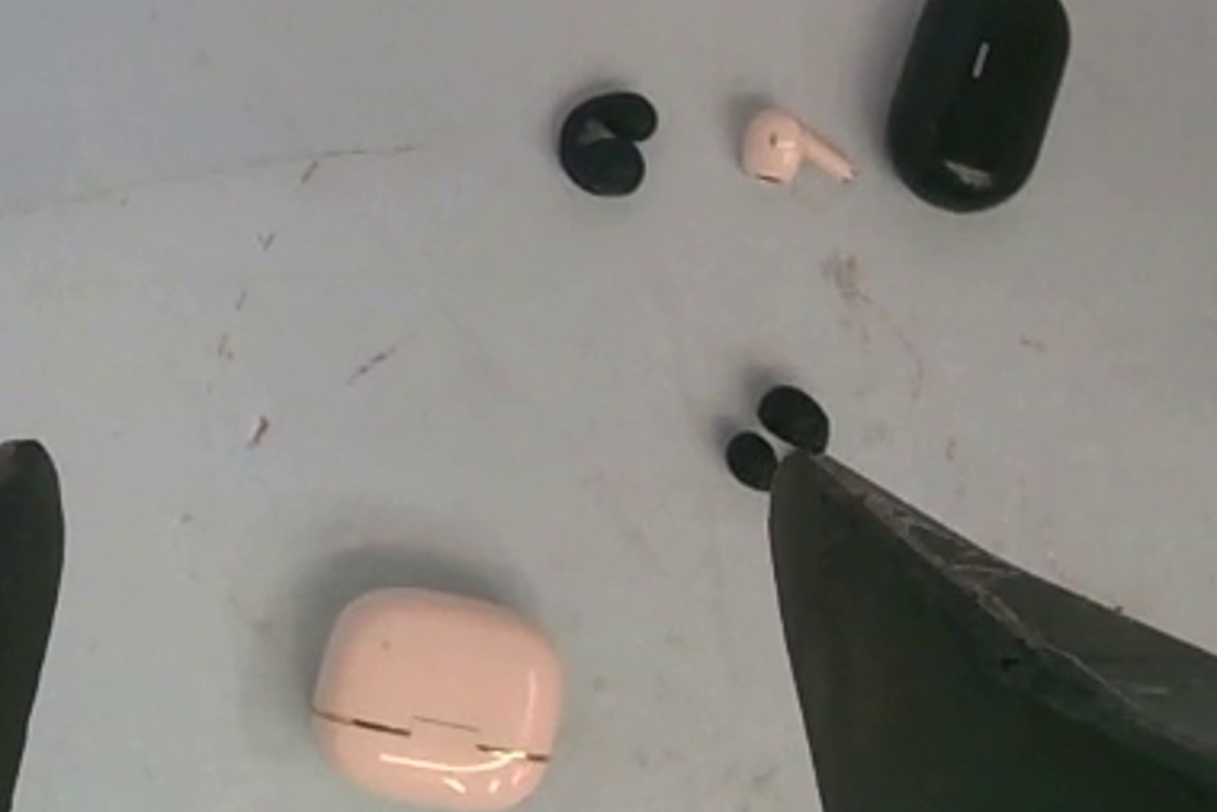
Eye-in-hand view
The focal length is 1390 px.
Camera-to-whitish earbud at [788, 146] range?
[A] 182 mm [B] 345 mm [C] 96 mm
B
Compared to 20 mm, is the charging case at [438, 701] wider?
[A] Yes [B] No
A
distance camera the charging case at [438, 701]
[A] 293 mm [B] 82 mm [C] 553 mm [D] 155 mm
A
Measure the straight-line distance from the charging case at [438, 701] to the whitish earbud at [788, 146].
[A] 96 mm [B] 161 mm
B
